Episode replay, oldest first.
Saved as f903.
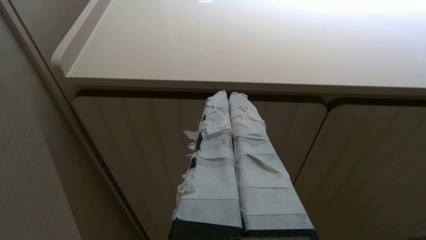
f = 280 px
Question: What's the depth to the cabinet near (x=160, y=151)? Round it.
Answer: 54 centimeters

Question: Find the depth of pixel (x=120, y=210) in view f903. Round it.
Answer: 82 centimeters

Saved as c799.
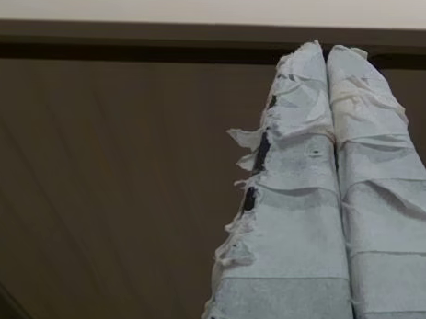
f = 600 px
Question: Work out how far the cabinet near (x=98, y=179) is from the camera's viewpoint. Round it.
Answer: 57 centimeters

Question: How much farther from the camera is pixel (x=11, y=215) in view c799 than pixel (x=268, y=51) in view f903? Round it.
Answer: 20 centimeters

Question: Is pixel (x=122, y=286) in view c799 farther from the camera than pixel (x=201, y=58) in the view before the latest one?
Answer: Yes

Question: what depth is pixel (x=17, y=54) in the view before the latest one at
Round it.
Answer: 39 centimeters

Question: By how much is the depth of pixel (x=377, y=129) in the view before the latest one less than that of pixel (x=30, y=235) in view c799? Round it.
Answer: 21 centimeters

